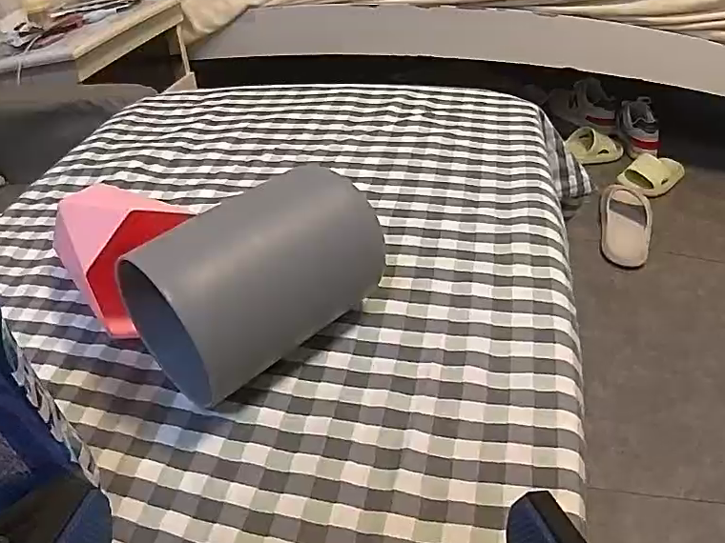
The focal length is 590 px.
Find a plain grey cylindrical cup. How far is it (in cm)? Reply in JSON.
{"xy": [251, 276], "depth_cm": 21.7}
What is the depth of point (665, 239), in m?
1.11
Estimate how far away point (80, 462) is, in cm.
19.5
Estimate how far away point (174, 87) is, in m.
1.38
